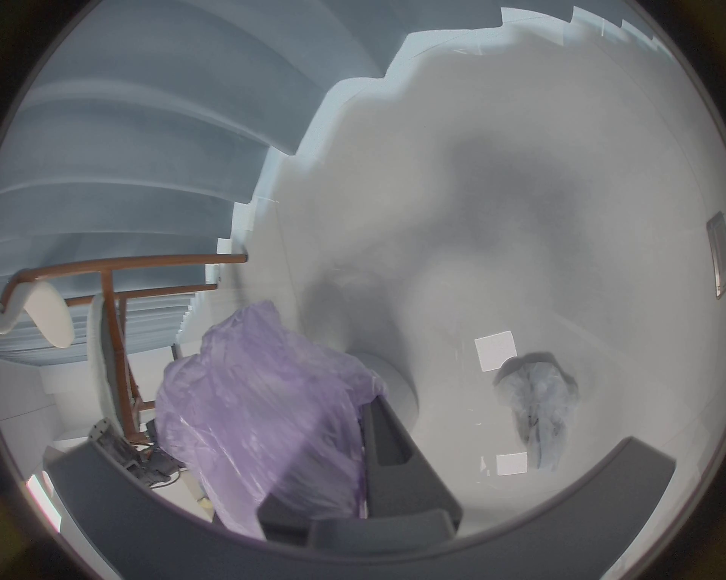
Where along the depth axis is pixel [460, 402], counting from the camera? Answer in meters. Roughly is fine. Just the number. 0.23
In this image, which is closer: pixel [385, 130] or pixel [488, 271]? pixel [488, 271]
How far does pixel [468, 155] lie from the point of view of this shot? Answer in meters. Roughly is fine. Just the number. 0.20
